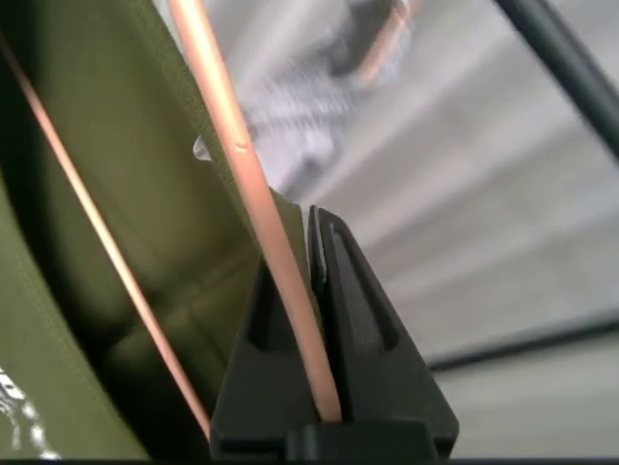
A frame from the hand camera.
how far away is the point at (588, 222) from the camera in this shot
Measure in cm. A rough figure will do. 89 cm.
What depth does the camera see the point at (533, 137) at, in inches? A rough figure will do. 34 in.
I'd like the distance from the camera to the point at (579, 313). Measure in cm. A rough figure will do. 96 cm.
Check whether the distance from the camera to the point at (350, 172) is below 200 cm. Yes.
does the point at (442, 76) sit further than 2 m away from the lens No.
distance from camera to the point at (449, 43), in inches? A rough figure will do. 36 in.
